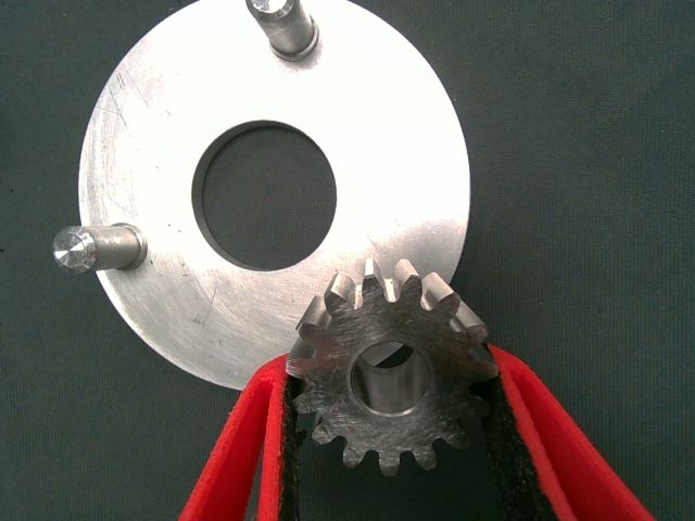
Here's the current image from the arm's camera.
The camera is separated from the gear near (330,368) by 8.0 cm.
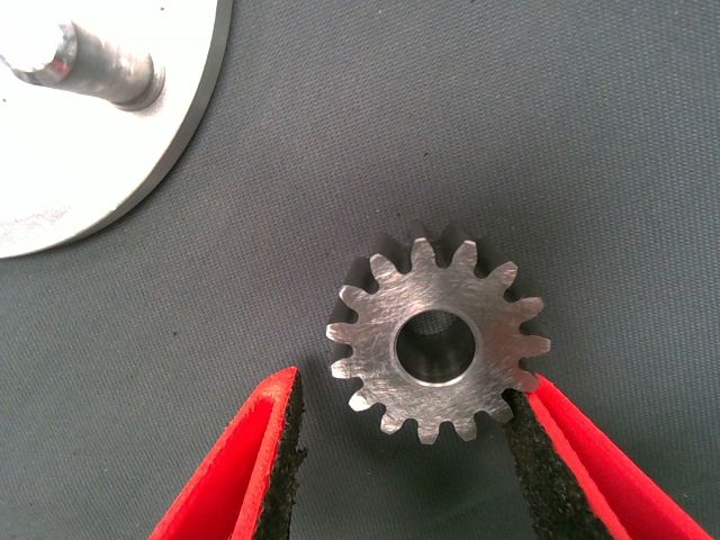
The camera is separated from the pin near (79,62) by 6.9 cm.
